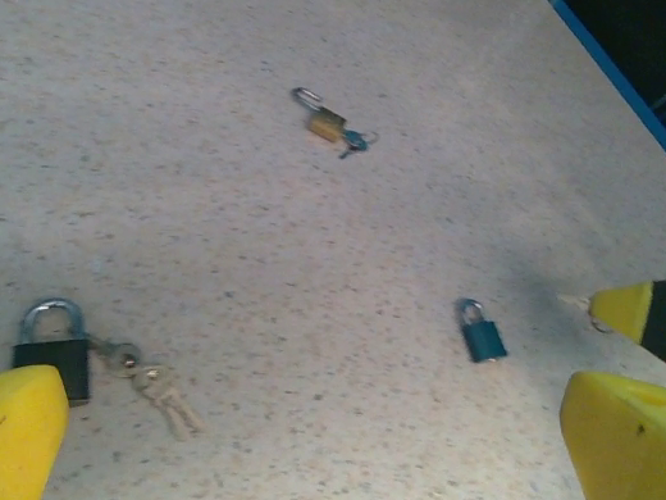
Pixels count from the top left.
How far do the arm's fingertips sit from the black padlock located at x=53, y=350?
about 175 mm

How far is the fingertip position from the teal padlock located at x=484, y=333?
about 264 mm

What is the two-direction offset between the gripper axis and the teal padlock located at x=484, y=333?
113 mm right and 145 mm down

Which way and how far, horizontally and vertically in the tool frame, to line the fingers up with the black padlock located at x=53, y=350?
116 mm left and 83 mm down

